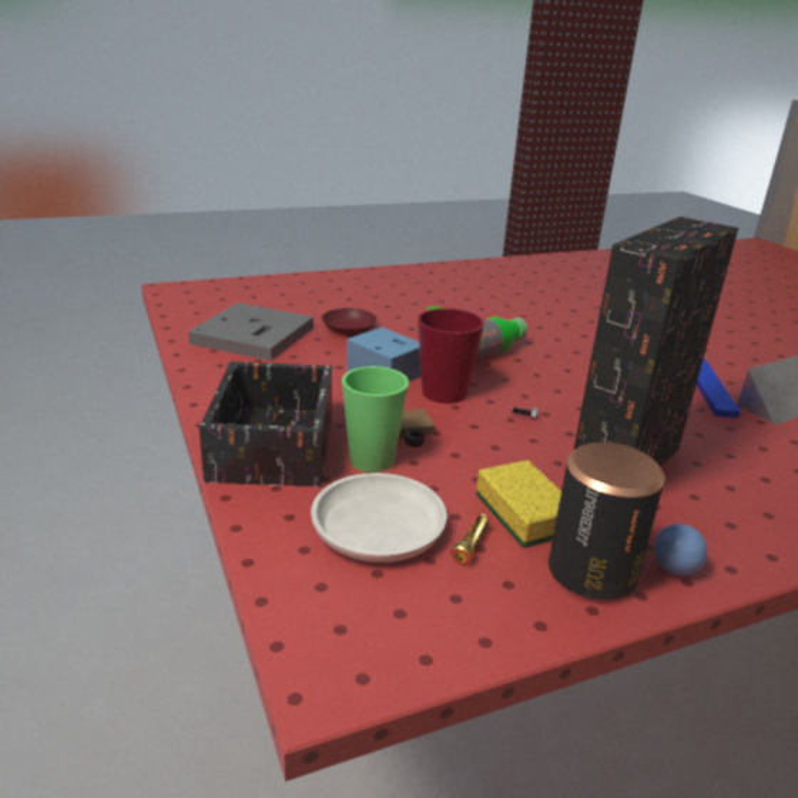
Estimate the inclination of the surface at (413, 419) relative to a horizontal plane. about 1°
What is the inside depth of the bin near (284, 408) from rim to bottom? about 53 millimeters
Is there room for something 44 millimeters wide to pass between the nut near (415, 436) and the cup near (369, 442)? no
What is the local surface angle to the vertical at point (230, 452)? about 0°
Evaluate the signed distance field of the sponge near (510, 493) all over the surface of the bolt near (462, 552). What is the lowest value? about 15 millimeters
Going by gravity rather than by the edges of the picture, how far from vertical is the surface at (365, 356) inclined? about 1°
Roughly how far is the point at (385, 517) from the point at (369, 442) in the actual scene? about 85 millimeters
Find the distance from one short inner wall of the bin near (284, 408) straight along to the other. about 129 millimeters
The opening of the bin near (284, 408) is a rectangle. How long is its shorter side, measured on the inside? about 96 millimeters
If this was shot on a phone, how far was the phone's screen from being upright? about 28°
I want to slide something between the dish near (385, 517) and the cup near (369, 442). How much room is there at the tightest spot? about 28 millimeters
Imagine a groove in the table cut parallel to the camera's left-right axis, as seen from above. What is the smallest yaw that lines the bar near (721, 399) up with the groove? about 84°
